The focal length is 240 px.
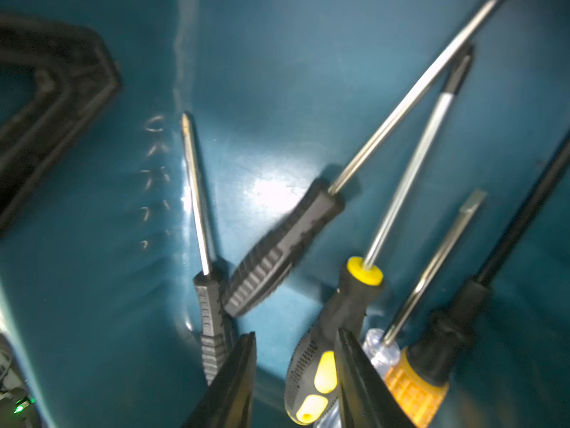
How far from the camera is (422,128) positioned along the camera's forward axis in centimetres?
8.3

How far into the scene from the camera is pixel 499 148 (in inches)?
3.10

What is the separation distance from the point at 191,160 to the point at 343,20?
78 millimetres

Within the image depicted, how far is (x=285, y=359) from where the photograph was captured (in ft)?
0.492

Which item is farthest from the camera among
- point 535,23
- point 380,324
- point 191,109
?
point 380,324

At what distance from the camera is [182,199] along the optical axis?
119 mm

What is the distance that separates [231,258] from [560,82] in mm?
140

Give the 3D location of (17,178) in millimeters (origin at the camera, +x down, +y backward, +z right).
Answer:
(-8, -62, -67)

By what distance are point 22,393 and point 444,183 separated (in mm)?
453

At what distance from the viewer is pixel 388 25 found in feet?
0.246

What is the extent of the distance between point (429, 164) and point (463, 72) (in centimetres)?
2.8

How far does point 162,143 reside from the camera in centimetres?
10.3

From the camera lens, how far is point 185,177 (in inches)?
4.51

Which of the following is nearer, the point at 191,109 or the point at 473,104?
the point at 473,104

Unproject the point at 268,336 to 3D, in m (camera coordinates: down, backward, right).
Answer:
(0.070, -0.149, -0.010)

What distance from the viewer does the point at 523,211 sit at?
81 mm
